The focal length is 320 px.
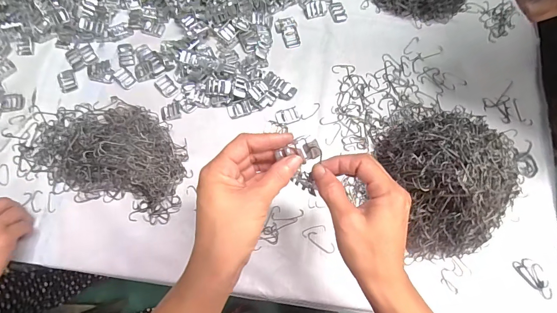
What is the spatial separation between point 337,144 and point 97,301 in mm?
1111

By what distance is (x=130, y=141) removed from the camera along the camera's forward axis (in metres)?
0.466

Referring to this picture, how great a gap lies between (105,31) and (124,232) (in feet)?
1.169

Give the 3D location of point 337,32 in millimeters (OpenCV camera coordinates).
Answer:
(108, -228, 587)

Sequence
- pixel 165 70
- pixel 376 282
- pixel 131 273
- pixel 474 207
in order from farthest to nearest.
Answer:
1. pixel 165 70
2. pixel 131 273
3. pixel 474 207
4. pixel 376 282

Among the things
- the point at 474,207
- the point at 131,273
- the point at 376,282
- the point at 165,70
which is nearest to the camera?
the point at 376,282

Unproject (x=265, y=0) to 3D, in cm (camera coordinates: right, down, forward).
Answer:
(-2.4, -28.0, 57.6)

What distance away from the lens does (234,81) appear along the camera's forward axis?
52.1 cm

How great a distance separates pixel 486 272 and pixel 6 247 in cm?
66.0

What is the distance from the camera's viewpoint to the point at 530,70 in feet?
1.900

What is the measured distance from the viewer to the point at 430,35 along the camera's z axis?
1.957 feet

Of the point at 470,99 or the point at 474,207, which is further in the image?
the point at 470,99

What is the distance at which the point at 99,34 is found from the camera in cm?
56.5

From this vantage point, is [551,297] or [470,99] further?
[470,99]

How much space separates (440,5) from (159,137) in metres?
0.541

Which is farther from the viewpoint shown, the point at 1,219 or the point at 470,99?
the point at 470,99

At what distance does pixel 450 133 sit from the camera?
41.2 cm

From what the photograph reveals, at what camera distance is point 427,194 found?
1.383 ft

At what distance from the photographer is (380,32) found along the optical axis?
595 millimetres

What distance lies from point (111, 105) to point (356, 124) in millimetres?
406

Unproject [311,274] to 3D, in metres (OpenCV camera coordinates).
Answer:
(0.048, 0.172, 0.467)

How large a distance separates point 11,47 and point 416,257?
2.462 ft

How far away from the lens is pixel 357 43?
23.00 inches
